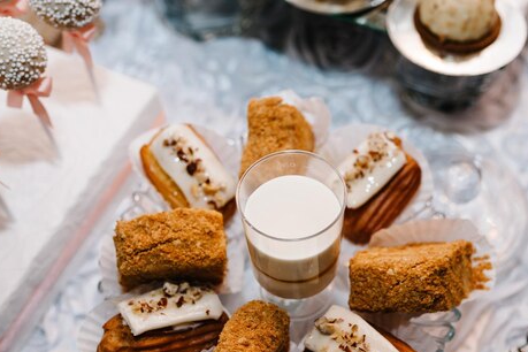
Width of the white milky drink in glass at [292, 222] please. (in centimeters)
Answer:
5.0
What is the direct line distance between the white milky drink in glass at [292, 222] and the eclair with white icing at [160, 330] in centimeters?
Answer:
8.6
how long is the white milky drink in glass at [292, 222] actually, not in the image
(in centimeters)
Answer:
7.5
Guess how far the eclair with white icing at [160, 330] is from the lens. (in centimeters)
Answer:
55.9
